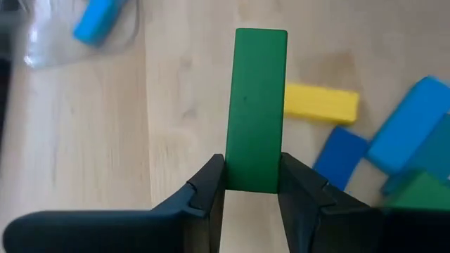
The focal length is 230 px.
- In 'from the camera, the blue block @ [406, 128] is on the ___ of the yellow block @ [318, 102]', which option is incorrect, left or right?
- Left
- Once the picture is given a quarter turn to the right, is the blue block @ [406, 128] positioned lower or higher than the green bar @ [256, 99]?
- Lower
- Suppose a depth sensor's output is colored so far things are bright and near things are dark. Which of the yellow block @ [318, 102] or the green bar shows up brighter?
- The yellow block
